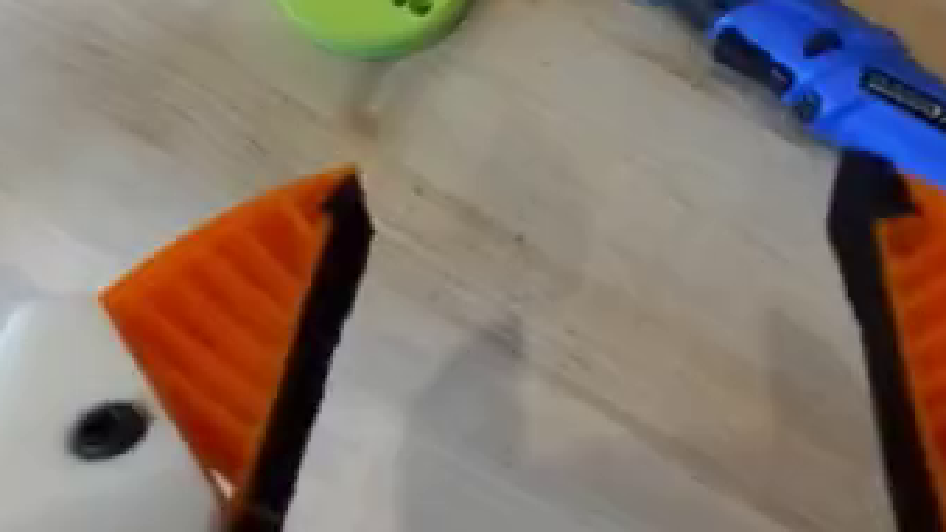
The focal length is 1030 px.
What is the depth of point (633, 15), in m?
0.456
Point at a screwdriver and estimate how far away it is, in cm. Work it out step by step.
Pixel: (852, 79)
Edges: (823, 142), (901, 43)
Size in pixels = sqrt((901 - 823)^2 + (142 - 43)^2) = 126 px
True size: about 5.1 cm
Distance = focal length * true size / size in pixels = 1030 * 5.1 / 126 = 41.7 cm
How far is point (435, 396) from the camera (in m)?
0.402
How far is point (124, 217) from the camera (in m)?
0.417
